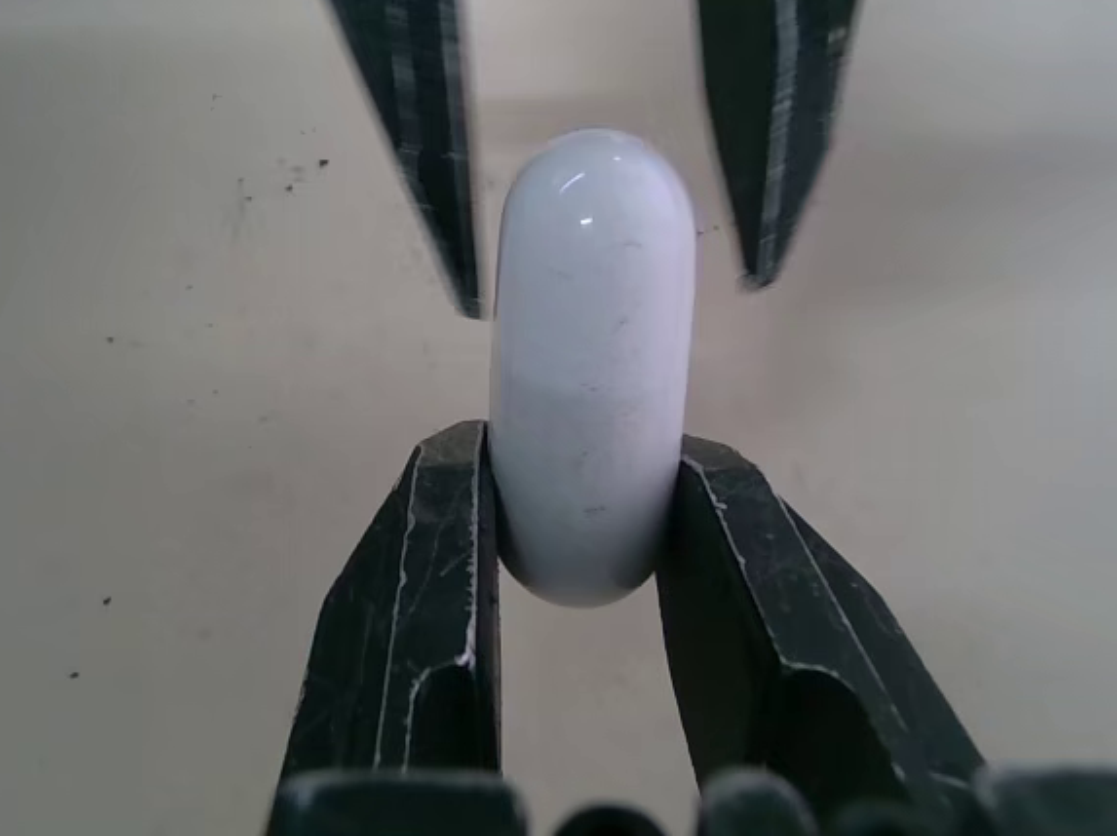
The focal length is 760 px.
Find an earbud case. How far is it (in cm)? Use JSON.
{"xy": [593, 320], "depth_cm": 7.2}
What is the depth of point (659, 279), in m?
0.073
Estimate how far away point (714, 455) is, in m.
0.083
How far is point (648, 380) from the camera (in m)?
0.074
